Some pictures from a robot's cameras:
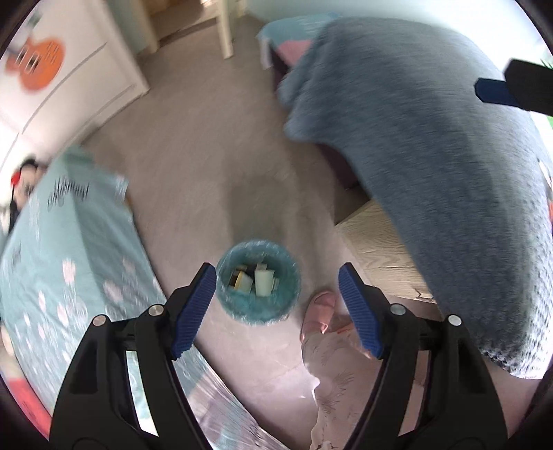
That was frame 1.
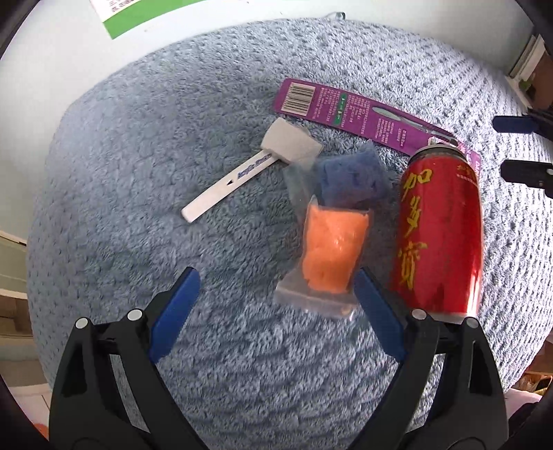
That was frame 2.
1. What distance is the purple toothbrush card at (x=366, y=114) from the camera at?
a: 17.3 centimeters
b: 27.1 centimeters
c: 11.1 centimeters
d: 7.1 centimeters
a: 17.3 centimeters
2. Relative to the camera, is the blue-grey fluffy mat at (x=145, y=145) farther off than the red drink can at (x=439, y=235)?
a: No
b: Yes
b: Yes
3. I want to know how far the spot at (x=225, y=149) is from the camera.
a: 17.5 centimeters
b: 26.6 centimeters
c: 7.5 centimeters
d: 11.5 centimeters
a: 17.5 centimeters
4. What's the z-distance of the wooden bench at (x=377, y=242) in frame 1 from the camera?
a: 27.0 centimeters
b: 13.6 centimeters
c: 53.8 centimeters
c: 53.8 centimeters
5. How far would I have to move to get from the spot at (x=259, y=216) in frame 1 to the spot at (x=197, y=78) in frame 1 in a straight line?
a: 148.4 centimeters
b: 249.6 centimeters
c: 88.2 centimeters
c: 88.2 centimeters
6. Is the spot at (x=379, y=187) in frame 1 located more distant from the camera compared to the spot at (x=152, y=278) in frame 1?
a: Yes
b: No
b: No
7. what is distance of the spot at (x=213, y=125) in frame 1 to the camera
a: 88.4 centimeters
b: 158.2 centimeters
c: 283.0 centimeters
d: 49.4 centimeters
a: 88.4 centimeters
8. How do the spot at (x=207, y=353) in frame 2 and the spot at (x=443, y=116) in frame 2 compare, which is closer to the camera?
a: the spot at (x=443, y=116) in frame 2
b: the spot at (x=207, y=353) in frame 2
b: the spot at (x=207, y=353) in frame 2
